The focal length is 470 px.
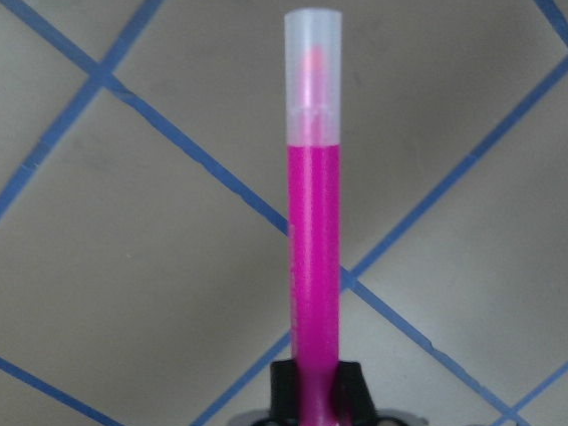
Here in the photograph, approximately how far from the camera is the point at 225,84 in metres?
0.319

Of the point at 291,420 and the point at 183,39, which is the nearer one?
the point at 291,420

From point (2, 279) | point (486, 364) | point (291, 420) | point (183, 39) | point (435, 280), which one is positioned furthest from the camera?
point (486, 364)

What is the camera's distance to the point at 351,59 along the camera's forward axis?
0.322 m

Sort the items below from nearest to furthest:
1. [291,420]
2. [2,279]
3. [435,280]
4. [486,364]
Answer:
[291,420] < [2,279] < [435,280] < [486,364]

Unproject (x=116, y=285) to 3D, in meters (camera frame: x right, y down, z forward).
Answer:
(-0.131, 0.057, 0.363)

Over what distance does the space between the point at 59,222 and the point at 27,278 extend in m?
0.055

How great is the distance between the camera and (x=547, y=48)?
335mm

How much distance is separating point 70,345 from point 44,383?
4.6 cm

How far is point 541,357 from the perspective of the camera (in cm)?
44.1

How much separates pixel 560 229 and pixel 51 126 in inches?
15.84

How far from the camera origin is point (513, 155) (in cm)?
36.2

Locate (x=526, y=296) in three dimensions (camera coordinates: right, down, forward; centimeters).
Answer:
(21.4, 7.4, 41.2)

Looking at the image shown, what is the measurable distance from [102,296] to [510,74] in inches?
13.71

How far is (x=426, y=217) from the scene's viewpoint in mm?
373

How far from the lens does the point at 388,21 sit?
31.6cm

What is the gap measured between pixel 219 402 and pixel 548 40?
1.285 feet

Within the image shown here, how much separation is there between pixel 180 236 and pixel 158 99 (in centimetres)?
10.2

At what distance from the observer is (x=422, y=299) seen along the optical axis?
40.1 centimetres

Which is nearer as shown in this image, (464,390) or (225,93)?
(225,93)

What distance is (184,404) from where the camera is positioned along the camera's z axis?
41.3 cm

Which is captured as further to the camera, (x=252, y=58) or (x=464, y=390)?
(x=464, y=390)

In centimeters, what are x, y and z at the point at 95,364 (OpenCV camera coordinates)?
(-15.8, 12.7, 38.7)
